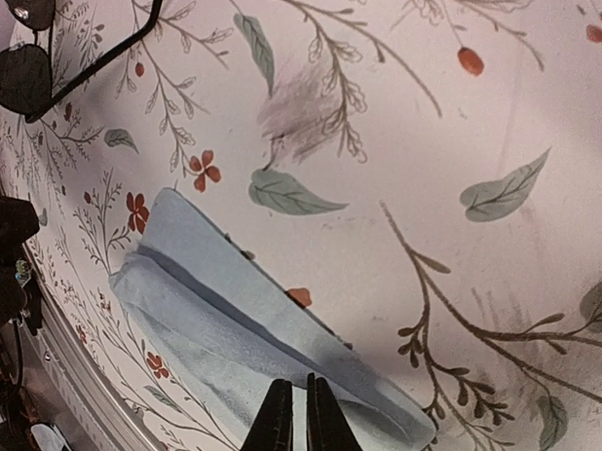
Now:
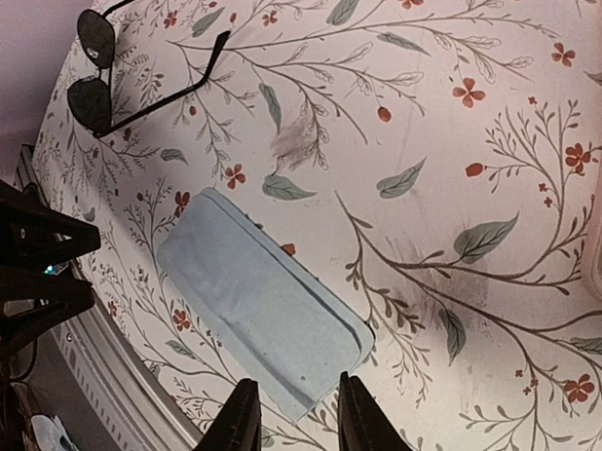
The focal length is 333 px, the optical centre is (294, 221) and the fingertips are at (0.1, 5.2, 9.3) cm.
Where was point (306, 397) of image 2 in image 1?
out of view
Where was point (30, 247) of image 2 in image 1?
out of view
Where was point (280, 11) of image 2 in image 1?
out of view
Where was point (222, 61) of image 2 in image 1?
out of view
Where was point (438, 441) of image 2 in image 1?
out of view
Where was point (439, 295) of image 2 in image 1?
[545, 378]
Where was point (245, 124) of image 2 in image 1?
[215, 82]
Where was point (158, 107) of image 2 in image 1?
[97, 70]
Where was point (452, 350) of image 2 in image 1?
[545, 443]
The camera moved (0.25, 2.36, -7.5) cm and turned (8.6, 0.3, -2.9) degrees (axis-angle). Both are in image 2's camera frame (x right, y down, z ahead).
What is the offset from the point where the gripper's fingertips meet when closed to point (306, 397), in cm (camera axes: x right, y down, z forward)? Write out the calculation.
In image 1: out of view, so can't triangulate
Depth ≈ 16.4 cm
Right of the camera ≈ 0.7 cm
Down from the camera ≈ 9.6 cm
From the fingertips = (right, down, depth) − fingertips = (0.7, 9.6, 16.4) − (0.1, 5.2, 9.3) = (0.6, 4.4, 7.1) cm
Between the fingers? no
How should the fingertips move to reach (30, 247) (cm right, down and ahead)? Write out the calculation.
In image 1: out of view, so can't triangulate
Depth ≈ 16.4 cm
Right of the camera ≈ -16.6 cm
Down from the camera ≈ 1.7 cm
From the fingertips = (right, down, depth) − fingertips = (-16.6, 1.7, 16.4) − (0.1, 5.2, 9.3) = (-16.7, -3.5, 7.1) cm
Between the fingers? no
